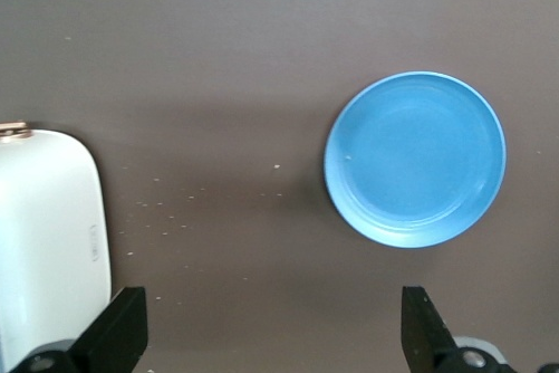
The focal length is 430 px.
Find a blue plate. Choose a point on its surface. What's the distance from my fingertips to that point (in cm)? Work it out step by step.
Where the fingertips would meet: pixel (275, 295), depth ≈ 16.4 cm
Blue plate: pixel (414, 158), depth ≈ 48.7 cm
Forward = object depth - fingertip depth = 48.7 - 16.4 = 32.3 cm
Right of the fingertips ≈ 13.6 cm
Down from the fingertips ≈ -3.3 cm
Total distance = √(forward² + right² + down²) = √(32.3² + 13.6² + (-3.3)²) = 35.2 cm
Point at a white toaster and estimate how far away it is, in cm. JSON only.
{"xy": [25, 239], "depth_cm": 33.8}
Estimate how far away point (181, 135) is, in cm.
47.5
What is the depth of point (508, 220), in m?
0.515
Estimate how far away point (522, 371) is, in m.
0.559
